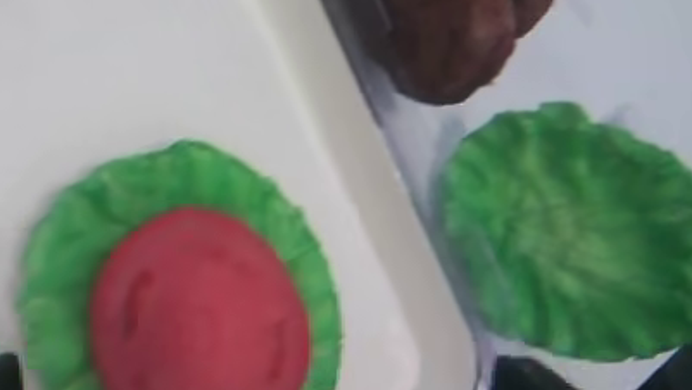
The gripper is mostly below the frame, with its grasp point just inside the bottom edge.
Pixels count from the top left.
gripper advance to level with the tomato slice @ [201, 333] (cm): 12
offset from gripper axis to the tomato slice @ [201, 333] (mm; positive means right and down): (-15, 62)
